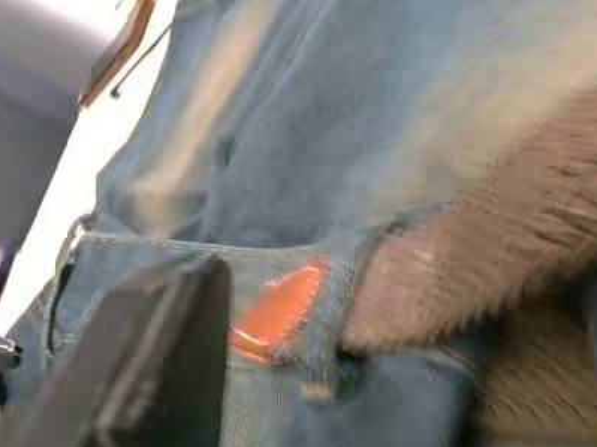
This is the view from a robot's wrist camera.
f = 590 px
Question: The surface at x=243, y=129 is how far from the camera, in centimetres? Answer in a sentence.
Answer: The surface at x=243, y=129 sits 29.4 centimetres from the camera.

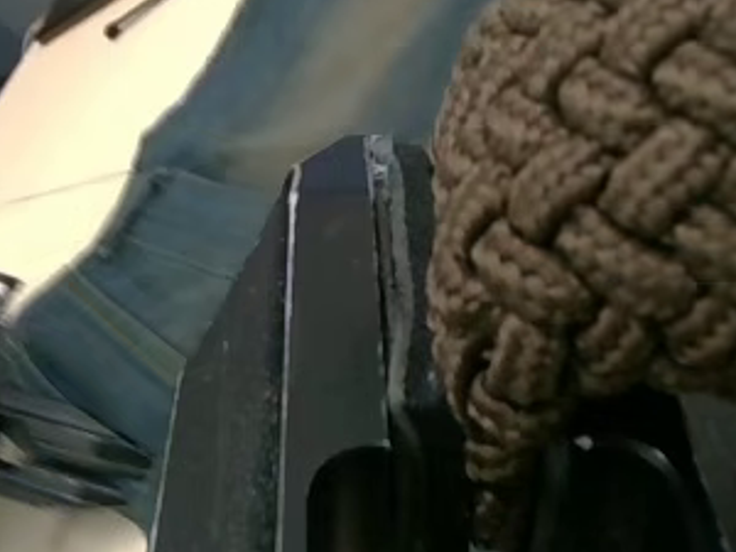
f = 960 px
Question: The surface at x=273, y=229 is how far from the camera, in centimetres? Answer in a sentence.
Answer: The surface at x=273, y=229 sits 7.5 centimetres from the camera.

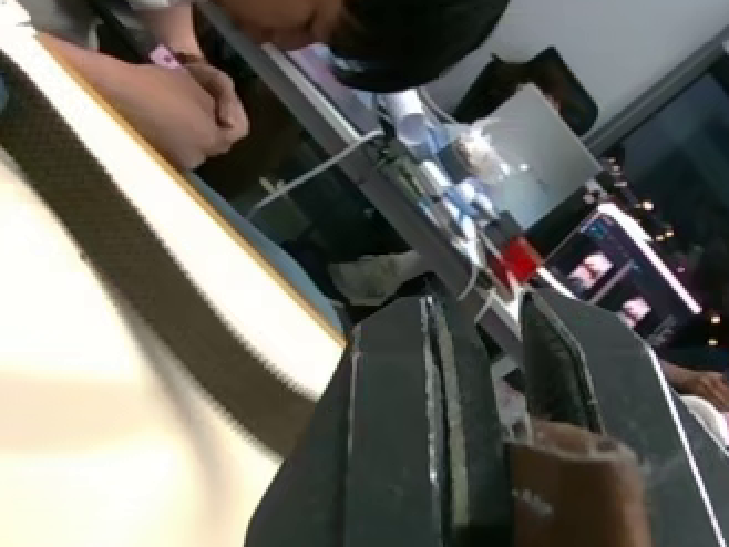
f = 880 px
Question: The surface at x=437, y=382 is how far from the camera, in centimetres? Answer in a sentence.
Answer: The surface at x=437, y=382 sits 7.3 centimetres from the camera.

